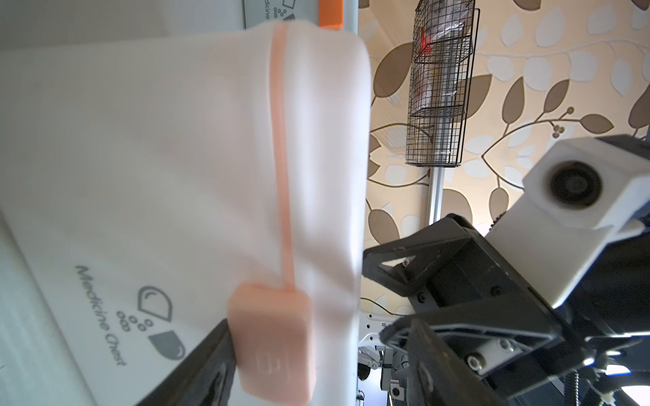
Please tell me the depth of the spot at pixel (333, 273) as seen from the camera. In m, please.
approx. 0.082 m
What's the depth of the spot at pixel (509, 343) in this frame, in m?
approx. 0.120 m
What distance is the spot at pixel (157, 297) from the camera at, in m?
approx. 0.093 m
